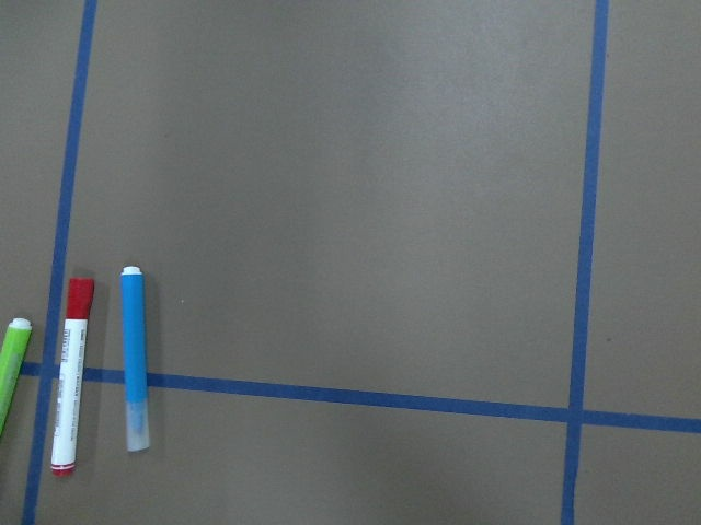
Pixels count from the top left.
Input: Compute the depth of the point at 613,107 in camera coordinates. In mm, please.
Output: Close to 378 mm.
Input: Tell me if the point at 699,103 is nearer to the camera than 200 mm. Answer yes or no.
Output: no
Input: At what distance from the camera does the point at 8,79 appear? In mm, please.
Output: The point at 8,79 sits about 400 mm away.
Input: Please verify whether the lens is less than 160 mm from the point at 572,79. Answer yes or no.
Output: no
